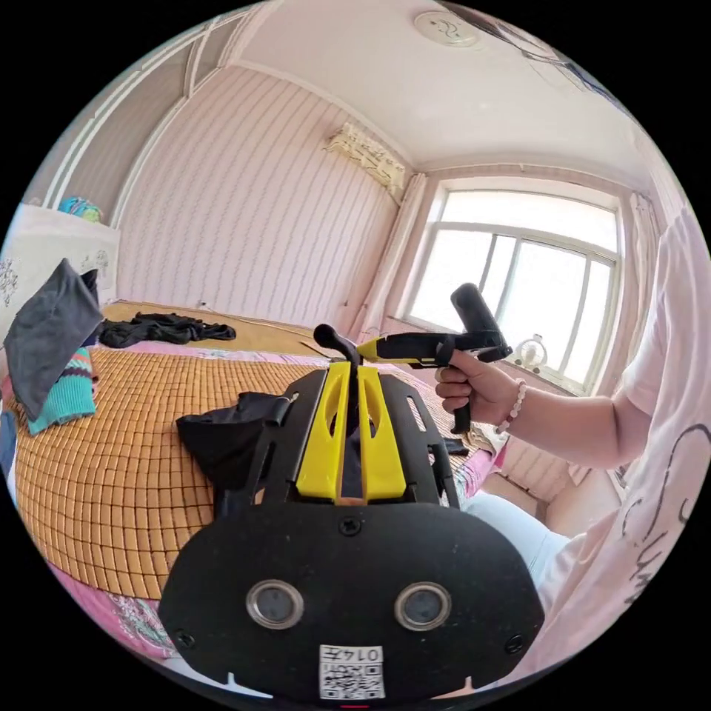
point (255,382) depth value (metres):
0.7
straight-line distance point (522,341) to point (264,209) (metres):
2.5
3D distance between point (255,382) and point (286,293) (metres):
1.4
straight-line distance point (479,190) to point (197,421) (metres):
3.3
